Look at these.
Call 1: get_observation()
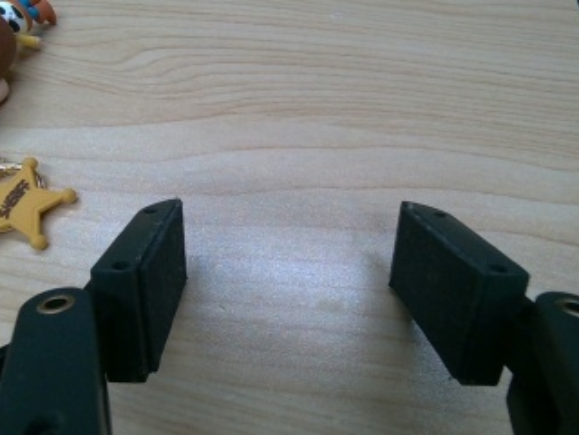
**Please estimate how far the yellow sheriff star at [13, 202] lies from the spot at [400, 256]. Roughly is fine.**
106mm

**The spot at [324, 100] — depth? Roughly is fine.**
142mm

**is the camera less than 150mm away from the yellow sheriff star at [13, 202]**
yes

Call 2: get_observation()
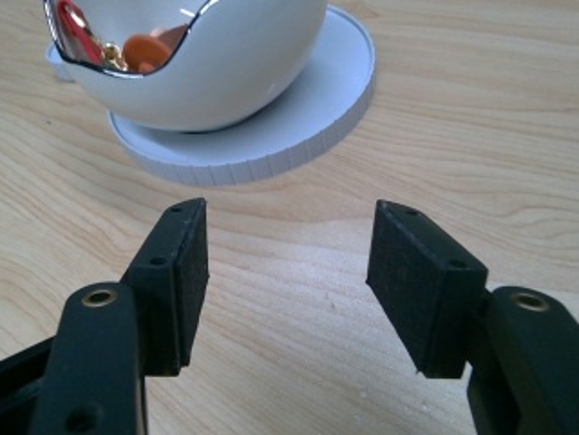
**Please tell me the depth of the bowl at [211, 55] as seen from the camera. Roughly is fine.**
149mm

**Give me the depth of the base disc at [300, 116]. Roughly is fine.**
208mm

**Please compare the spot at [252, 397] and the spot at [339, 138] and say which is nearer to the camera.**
the spot at [252, 397]

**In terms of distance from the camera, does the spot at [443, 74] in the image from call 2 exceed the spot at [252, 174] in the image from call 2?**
yes

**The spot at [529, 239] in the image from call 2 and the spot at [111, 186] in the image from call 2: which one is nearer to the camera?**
the spot at [529, 239] in the image from call 2

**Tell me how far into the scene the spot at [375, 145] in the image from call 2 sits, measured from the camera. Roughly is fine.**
208mm

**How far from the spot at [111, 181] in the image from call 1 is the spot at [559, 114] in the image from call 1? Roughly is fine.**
157mm

